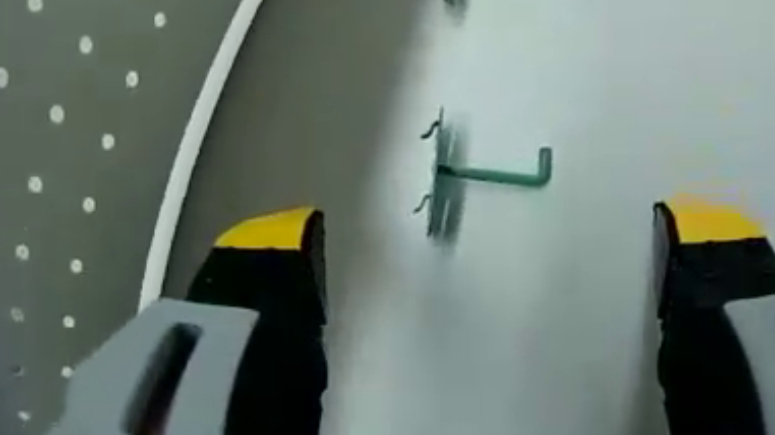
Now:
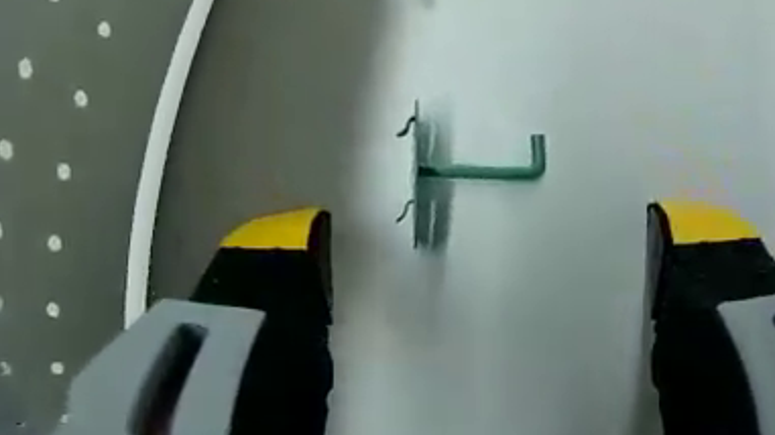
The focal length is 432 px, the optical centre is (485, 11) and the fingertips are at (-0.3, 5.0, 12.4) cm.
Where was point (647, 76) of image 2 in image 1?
[654, 100]
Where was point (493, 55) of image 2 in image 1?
[513, 75]
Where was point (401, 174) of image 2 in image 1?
[422, 172]
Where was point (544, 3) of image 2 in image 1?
[563, 30]
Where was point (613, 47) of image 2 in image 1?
[623, 73]
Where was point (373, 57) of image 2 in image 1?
[404, 71]
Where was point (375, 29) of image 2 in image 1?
[407, 48]
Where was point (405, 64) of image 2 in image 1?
[434, 78]
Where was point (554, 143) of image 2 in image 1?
[561, 155]
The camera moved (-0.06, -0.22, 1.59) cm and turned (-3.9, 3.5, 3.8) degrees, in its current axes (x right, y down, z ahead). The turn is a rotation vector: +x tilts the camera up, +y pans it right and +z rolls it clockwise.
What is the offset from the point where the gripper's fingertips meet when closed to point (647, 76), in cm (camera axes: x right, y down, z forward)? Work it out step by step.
In image 1: (654, 100)
Lens distortion: too large to triangulate
Depth ≈ 14.4 cm
Right of the camera ≈ 5.7 cm
Down from the camera ≈ 2.3 cm
From the fingertips = (right, down, depth) − fingertips = (5.7, 2.3, 14.4) − (-0.3, 5.0, 12.4) = (6.0, -2.7, 2.0) cm
If I closed now, would that point be between the fingertips? no
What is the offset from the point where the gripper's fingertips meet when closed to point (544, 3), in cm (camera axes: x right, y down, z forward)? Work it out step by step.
In image 1: (563, 30)
Lens distortion: small
Without the rotation = (563, 30) rotated by (3.9, -3.5, -3.8) degrees = (536, -4)
Shift in x = 536 − 544 = -8 px, too small to triangulate
Depth ≈ 16.0 cm
Right of the camera = (x − centre x) × depth ÷ focal length = (544 − 485) × 16.0 ÷ 432 = 2.2 cm
Down from the camera = (y − centre y) × depth ÷ focal length = (3 − 11) × 16.0 ÷ 432 = -0.3 cm
From the fingertips = (right, down, depth) − fingertips = (2.2, -0.3, 16.0) − (-0.3, 5.0, 12.4) = (2.5, -5.3, 3.6) cm
If I closed now, would that point be between the fingertips? no
